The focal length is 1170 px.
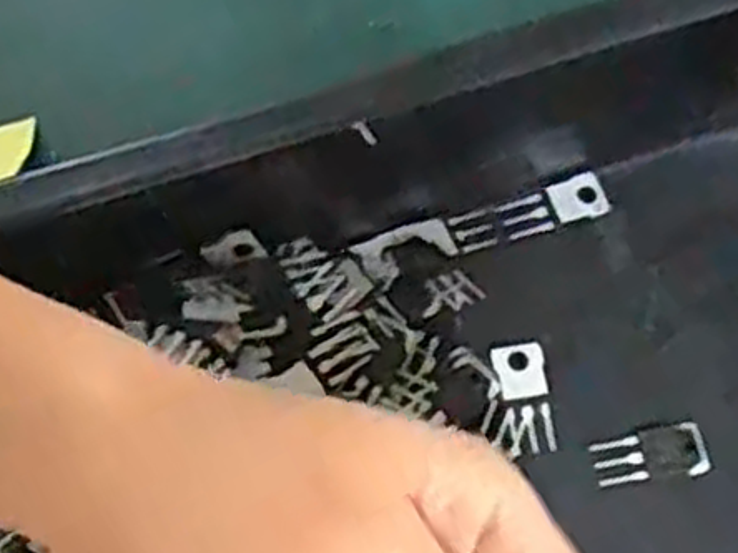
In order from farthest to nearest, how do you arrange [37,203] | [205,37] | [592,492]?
1. [205,37]
2. [592,492]
3. [37,203]

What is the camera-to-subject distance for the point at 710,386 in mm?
367

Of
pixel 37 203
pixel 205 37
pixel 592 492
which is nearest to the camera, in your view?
pixel 37 203

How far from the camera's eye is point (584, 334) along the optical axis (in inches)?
14.67

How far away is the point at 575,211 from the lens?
1.269 ft

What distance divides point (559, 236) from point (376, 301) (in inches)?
2.69

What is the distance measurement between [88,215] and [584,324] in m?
0.16

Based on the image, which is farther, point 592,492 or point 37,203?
point 592,492

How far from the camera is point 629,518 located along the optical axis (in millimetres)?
350

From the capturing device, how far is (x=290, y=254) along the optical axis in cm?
35.3

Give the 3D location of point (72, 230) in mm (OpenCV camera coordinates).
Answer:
(-82, -13, 321)

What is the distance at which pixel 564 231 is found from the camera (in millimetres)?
385

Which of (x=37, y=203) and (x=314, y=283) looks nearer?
(x=37, y=203)

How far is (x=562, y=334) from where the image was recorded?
372mm

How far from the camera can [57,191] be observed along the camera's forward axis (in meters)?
0.32

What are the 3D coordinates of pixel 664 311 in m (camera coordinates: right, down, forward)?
(0.094, 0.011, 0.376)

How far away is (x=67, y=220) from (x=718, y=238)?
8.21 inches

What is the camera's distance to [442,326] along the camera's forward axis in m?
0.36

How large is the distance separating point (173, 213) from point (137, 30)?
14.8 cm

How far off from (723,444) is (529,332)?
67 mm

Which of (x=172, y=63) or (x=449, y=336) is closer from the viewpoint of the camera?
(x=449, y=336)

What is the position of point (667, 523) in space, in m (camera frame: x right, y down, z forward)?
(0.089, 0.074, 0.350)

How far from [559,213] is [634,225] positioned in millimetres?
25
